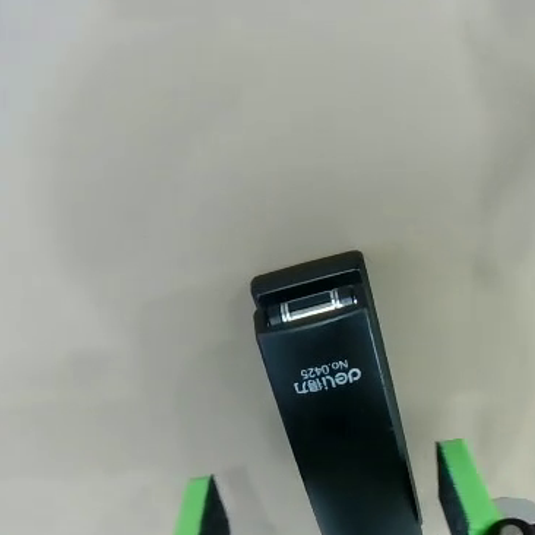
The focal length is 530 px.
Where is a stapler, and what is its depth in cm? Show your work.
Position in the image: (342, 455)
Endpoints: (295, 459), (403, 433)
Span in the image = sqrt((403 - 295)^2 + (459 - 433)^2) = 111 px
Actual span ≈ 2.9 cm
Depth = focal length * actual span / span in the image = 530 * 2.9 / 111 = 13.8 cm
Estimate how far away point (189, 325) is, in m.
0.150
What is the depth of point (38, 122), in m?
0.116
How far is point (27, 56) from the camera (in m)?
0.107
